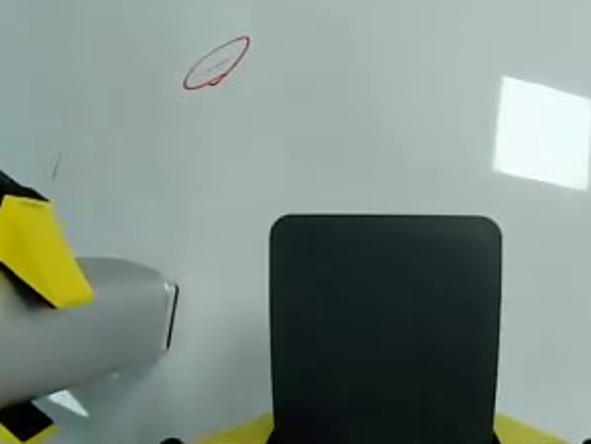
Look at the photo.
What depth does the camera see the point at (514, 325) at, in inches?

7.4 in

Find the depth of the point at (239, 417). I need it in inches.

8.3 in

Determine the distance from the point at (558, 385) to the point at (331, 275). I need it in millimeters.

179 mm

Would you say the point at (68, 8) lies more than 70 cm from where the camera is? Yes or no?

no

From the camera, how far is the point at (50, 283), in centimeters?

11.1 cm

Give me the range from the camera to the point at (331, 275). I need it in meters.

0.086 m

